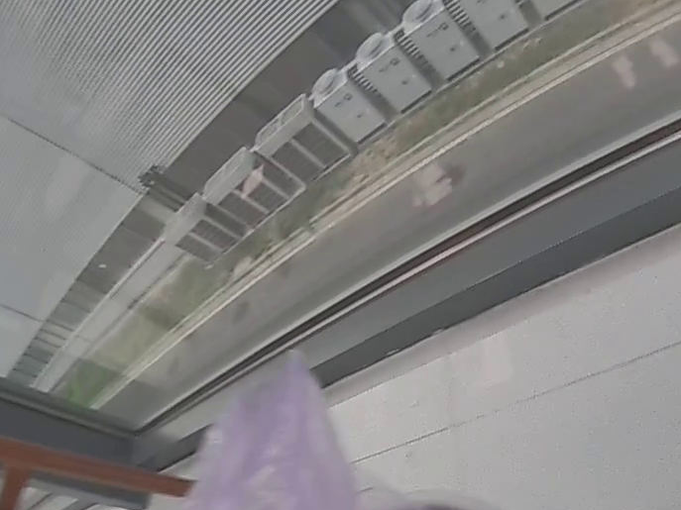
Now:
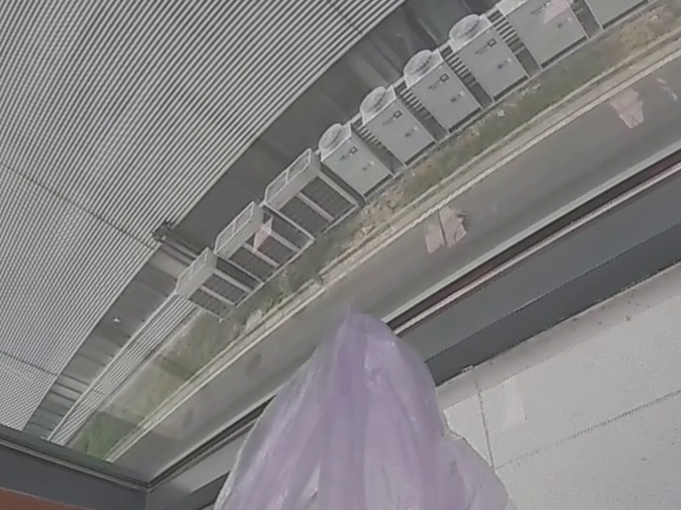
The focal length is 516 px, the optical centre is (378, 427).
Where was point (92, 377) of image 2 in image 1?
[77, 324]
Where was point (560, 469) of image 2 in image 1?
[514, 429]
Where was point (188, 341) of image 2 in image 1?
[175, 288]
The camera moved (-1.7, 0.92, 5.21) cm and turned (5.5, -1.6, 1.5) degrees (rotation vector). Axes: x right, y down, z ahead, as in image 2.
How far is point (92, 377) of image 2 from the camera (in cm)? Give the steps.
Same point in image 1: (77, 324)
Lens distortion: too large to triangulate
Estimated depth: about 73.4 cm
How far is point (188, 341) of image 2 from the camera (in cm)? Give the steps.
Same point in image 1: (175, 288)
Lens distortion: too large to triangulate
Estimated depth: about 67.8 cm
